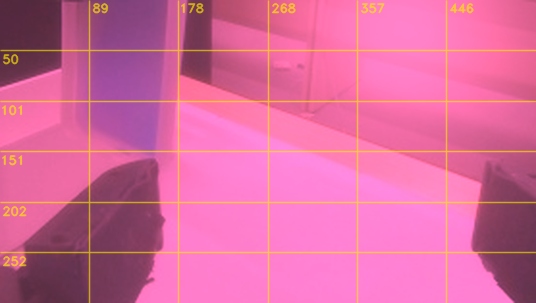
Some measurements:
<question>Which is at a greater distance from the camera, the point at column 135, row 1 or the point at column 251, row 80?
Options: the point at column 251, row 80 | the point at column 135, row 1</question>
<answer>the point at column 251, row 80</answer>
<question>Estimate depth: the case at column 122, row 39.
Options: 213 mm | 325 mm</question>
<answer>213 mm</answer>
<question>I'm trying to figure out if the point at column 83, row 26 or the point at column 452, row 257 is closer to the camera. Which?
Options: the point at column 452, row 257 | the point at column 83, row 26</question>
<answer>the point at column 83, row 26</answer>
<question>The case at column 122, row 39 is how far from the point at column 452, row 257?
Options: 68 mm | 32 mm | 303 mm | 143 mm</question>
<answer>303 mm</answer>
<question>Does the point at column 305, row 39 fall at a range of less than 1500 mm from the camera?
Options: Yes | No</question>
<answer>No</answer>
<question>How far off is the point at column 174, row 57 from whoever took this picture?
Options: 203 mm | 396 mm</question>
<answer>203 mm</answer>
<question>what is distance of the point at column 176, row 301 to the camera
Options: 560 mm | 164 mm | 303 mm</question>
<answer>303 mm</answer>
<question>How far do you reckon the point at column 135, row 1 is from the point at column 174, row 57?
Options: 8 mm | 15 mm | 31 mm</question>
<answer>31 mm</answer>
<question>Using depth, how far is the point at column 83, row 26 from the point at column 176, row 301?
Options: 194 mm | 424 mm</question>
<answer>194 mm</answer>
